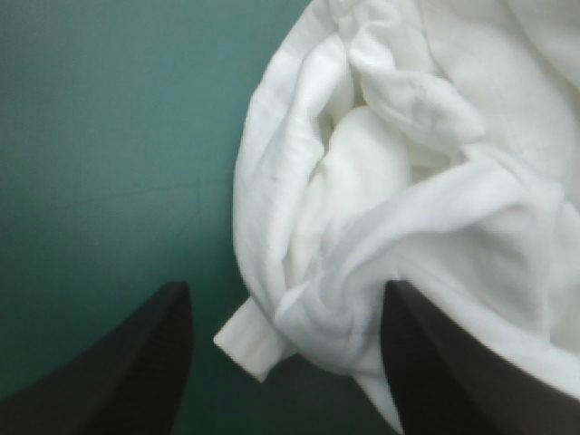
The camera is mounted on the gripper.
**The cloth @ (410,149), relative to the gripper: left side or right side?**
right

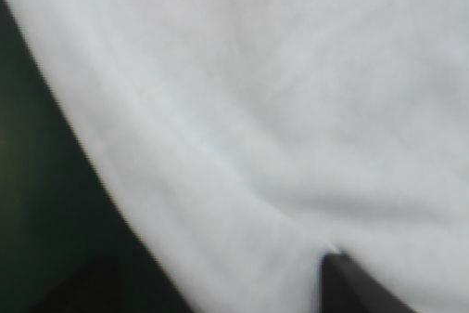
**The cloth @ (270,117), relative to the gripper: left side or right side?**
right

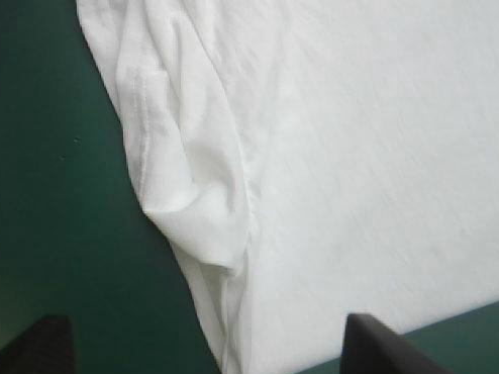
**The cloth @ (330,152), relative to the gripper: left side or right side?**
right

